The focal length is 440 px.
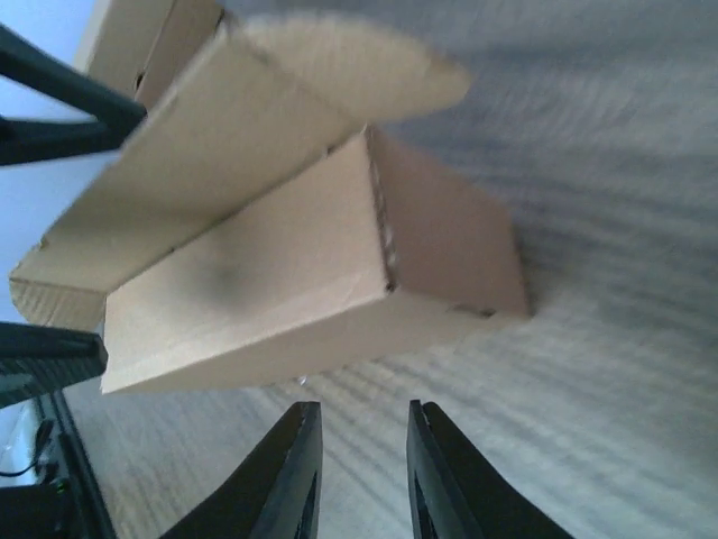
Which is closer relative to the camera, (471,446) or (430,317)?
(471,446)

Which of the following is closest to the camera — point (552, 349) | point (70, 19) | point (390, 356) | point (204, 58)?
point (204, 58)

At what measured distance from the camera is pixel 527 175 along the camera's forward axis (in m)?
0.194

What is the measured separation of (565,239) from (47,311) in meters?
0.239

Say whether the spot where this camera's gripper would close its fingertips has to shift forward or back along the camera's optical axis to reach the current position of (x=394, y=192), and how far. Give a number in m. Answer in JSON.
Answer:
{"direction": "forward", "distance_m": 0.027}

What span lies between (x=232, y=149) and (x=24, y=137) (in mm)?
97

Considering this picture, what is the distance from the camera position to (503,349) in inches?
7.09

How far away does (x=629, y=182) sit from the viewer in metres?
0.164

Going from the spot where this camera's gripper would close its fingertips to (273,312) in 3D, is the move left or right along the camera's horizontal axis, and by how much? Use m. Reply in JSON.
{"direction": "left", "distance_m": 0.027}

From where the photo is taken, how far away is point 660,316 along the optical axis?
146 mm

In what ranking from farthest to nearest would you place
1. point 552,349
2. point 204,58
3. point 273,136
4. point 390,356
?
point 390,356 → point 552,349 → point 273,136 → point 204,58

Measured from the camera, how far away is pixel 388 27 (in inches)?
11.48

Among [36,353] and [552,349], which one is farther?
[552,349]

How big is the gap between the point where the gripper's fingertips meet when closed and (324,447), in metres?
0.148

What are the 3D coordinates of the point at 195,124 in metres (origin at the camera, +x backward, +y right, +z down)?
(-0.114, -0.042, -0.038)

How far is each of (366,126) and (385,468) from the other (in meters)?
0.155

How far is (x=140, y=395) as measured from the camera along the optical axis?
391 millimetres

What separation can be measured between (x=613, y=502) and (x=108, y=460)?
0.417 m

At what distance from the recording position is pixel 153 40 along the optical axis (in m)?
0.477

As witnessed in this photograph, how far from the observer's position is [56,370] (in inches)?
4.26

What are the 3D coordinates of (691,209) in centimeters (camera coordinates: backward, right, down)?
(-14.9, 11.5, -2.1)

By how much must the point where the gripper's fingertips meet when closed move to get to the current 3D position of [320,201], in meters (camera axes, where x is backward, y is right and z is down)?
(-0.035, -0.012, -0.055)

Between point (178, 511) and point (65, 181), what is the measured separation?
0.515 m

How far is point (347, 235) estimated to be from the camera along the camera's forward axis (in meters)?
0.121

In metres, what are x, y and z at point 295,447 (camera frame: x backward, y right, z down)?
(-0.075, -0.011, 0.031)

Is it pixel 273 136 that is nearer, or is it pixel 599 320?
pixel 273 136

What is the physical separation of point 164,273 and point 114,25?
40.8 centimetres
